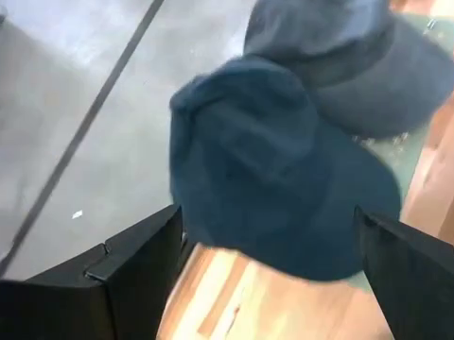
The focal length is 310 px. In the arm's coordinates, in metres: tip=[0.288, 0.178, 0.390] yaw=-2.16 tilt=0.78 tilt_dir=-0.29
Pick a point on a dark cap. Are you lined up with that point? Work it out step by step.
Dark cap: pixel (269, 170)
Spot straight below the gripper: (313, 269)
Gap right in the picture ~ -0.023 m
Gap up in the picture ~ 0.071 m
Picture right, in the arm's axes = (cos(yaw), sin(yaw)) = (cos(-2.16), sin(-2.16)) = (-0.556, -0.831)
Picture up, in the arm's axes = (-sin(yaw), cos(yaw)) = (0.831, -0.556)
Move = gap right * picture right + gap up * picture up = -0.023 * (-0.556, -0.831) + 0.071 * (0.831, -0.556) = (0.072, -0.020) m
Target = tip + move = (0.288, 0.178) + (0.072, -0.020) = (0.360, 0.158) m
Length of the move = sqrt(0.072**2 + (-0.020)**2) = 0.075 m
Lined up (within 0.02 m)? 0.075 >= 0.02, so no
